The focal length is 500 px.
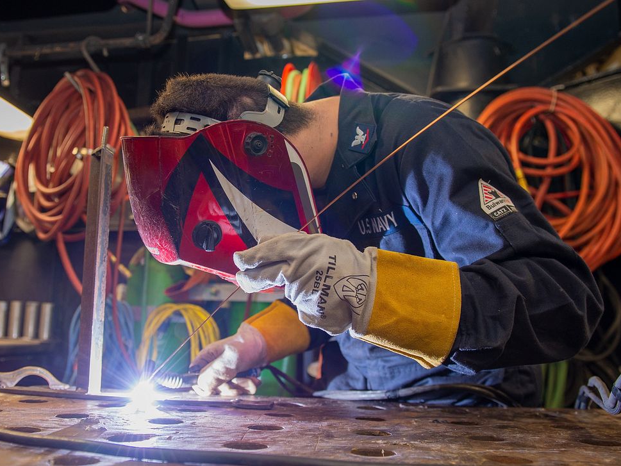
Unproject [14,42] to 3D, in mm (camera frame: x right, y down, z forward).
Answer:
(-1674, -1076, 2829)

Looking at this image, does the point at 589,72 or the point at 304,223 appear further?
the point at 589,72

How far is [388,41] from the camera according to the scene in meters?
3.03

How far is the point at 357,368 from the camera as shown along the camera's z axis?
1.58 meters

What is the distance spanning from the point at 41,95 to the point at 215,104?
6.40ft

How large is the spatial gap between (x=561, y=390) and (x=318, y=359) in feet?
3.36

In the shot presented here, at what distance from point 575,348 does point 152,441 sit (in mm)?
804

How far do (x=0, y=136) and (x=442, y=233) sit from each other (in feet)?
7.55

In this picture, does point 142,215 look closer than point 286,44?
Yes

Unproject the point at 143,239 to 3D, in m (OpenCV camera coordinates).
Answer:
(-0.38, 0.01, 1.13)

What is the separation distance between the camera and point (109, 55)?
2585 millimetres

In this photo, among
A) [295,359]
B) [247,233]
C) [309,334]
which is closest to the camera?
[247,233]

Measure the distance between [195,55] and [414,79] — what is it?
1.39 metres

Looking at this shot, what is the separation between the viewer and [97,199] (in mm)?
1259

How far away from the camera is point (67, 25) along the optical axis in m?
2.92

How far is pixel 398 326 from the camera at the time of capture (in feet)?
2.82

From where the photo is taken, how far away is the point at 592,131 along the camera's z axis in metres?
2.12

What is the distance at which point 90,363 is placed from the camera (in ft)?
4.04

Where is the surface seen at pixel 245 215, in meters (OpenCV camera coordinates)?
(-0.14, -0.04, 1.09)

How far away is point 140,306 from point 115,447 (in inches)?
68.8

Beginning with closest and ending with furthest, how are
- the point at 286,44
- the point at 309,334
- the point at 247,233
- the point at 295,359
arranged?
1. the point at 247,233
2. the point at 309,334
3. the point at 295,359
4. the point at 286,44

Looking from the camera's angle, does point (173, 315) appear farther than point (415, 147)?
Yes

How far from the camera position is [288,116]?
4.16ft
